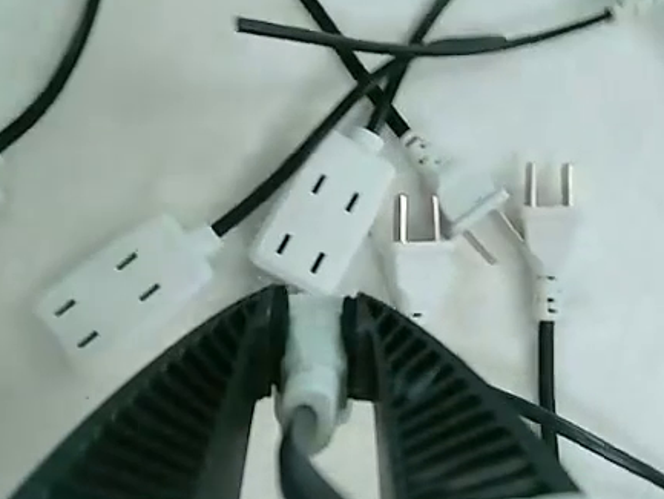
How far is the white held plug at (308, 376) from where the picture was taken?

11.8 centimetres

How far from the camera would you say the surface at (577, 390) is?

23.0 centimetres

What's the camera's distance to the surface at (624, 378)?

23.2 centimetres

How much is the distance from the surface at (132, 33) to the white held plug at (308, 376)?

16.5 centimetres

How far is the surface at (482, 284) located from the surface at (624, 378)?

5.7 centimetres

